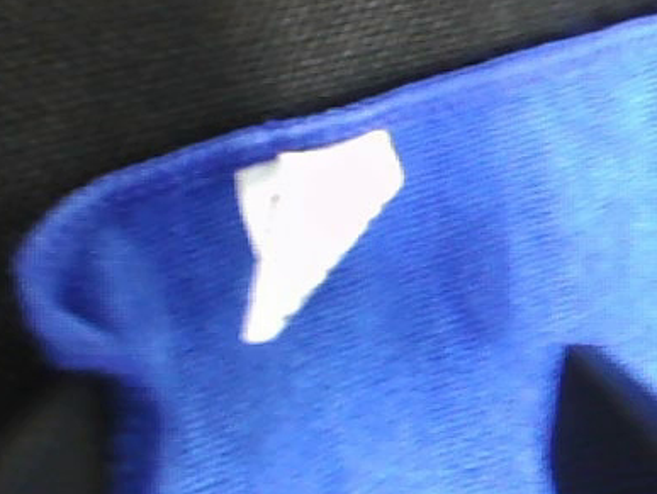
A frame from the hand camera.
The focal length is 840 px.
**Question:** Quick one: depth of point (280, 63)?
**Answer:** ~12.3 cm

**Question:** For this image, determine the depth of point (393, 33).
**Answer:** ~12.9 cm

**Question:** Give me the range from the camera to point (331, 238).
**Answer:** ~12.9 cm

**Question:** Not the pixel distance, the real one: how far is point (476, 294) from point (313, 43)?
**Answer:** ~4.9 cm

**Question:** Please verify whether the lens is less than 8 cm from point (190, 180).
**Answer:** no

**Question:** How far back from the lens is point (313, 43)?
**Answer:** ~12.5 cm

